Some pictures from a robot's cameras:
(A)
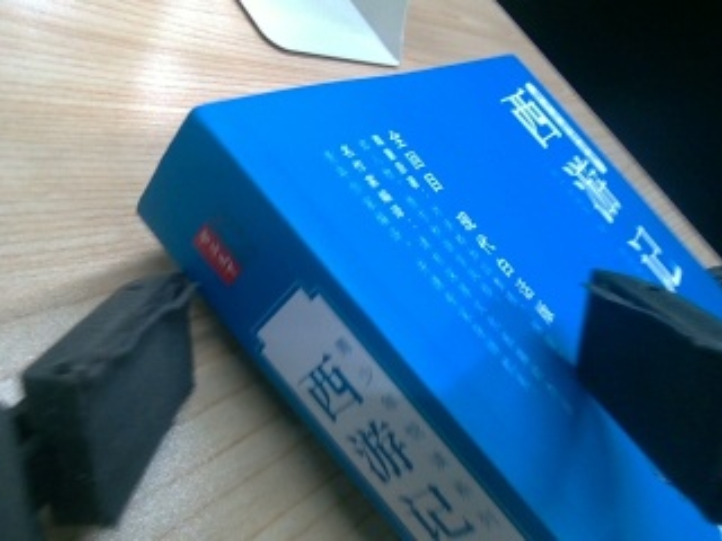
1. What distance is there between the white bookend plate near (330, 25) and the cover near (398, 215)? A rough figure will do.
About 18 cm
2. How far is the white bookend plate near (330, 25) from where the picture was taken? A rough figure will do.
About 23 cm
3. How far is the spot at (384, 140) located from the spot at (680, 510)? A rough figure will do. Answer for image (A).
About 9 cm
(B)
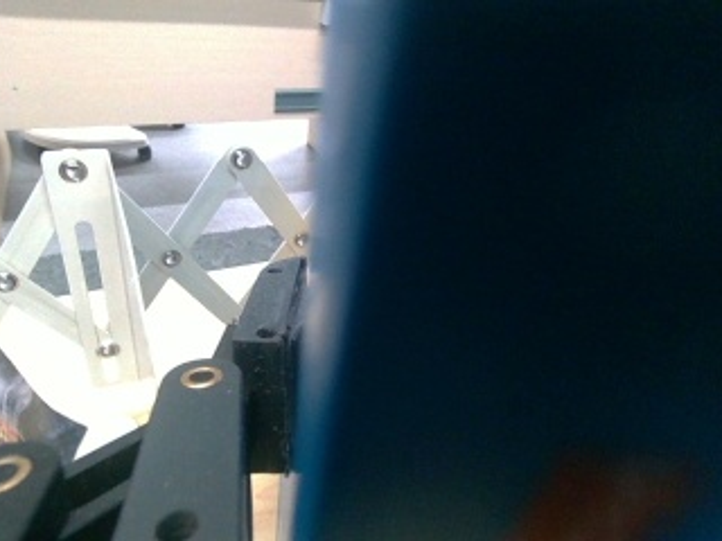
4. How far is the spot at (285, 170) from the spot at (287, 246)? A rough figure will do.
About 171 cm
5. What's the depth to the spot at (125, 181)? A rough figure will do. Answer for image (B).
About 169 cm
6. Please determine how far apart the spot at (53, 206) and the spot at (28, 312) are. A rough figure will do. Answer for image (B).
About 6 cm
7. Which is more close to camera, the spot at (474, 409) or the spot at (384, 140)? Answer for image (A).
The spot at (474, 409)
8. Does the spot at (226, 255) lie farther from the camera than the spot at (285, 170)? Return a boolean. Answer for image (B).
False
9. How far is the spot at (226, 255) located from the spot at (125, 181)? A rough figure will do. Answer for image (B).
About 59 cm
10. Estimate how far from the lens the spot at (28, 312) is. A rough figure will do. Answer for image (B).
About 21 cm
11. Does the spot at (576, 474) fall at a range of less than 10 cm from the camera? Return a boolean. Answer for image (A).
True
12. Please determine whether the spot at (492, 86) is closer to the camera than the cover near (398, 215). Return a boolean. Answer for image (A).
False
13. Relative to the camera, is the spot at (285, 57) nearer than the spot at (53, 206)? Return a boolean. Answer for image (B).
False
